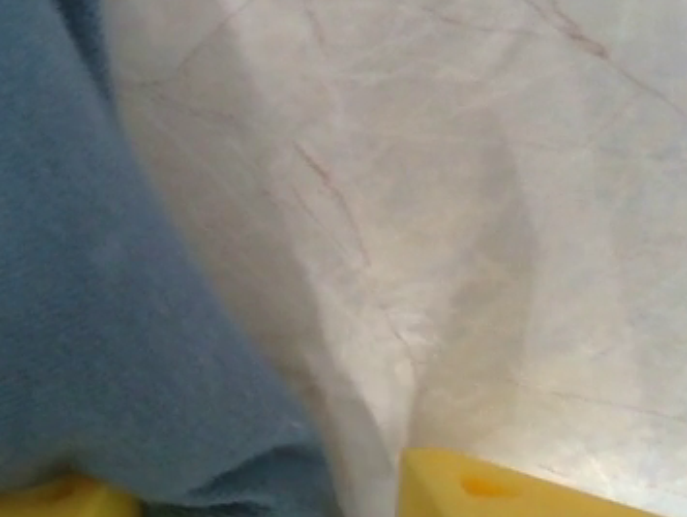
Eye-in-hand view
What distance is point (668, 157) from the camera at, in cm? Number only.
8.3
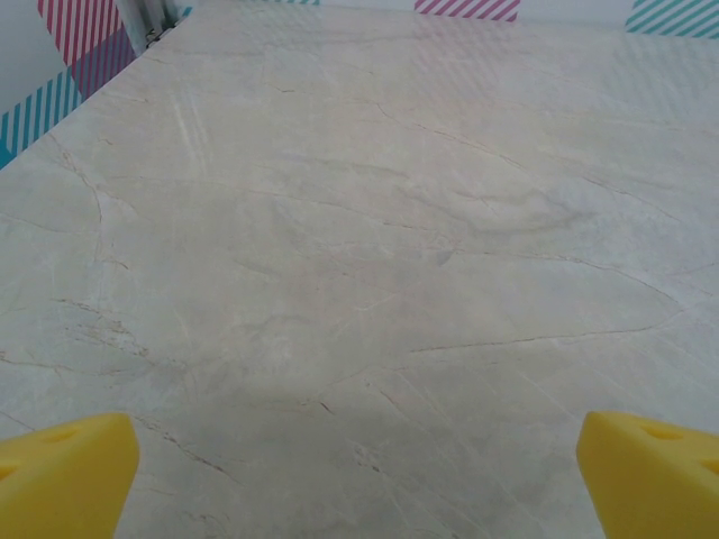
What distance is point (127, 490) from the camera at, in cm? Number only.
9.2
